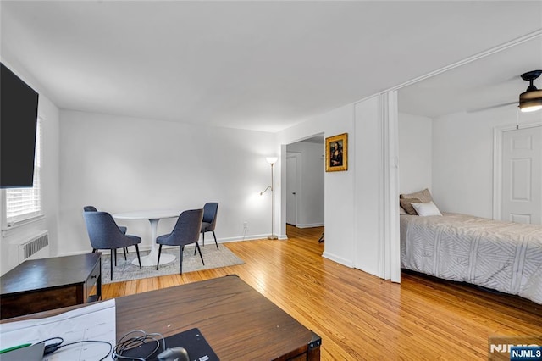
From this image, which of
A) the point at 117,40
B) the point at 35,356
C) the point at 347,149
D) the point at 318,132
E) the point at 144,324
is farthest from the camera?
the point at 318,132

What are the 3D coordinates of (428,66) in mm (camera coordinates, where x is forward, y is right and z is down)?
(2520, 1573, -1140)

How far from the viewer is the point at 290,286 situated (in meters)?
2.92

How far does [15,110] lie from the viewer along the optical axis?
1311 millimetres

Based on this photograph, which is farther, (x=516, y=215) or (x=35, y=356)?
(x=516, y=215)

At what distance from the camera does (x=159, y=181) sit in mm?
4570

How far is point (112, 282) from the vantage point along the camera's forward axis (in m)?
3.03

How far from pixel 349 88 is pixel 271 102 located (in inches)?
43.0

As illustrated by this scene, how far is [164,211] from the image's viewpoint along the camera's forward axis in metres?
4.20

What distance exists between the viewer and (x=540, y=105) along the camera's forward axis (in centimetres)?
263

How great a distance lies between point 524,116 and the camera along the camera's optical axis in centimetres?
368

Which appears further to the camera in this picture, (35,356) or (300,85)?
(300,85)

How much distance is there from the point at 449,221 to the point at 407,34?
2.46 metres

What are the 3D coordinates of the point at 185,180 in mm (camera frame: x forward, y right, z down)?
(4785, -1618, -8)

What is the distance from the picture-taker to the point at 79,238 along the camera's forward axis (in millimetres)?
4023

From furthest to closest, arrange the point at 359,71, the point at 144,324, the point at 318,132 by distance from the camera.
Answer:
the point at 318,132, the point at 359,71, the point at 144,324

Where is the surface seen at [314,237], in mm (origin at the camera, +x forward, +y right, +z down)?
(5594, 969, 1271)

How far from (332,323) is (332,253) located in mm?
1867

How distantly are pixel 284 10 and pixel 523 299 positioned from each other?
360 centimetres

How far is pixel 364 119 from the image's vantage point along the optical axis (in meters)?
3.45

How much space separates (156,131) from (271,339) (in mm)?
4558

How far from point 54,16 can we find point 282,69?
1.80 m

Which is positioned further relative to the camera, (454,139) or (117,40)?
(454,139)
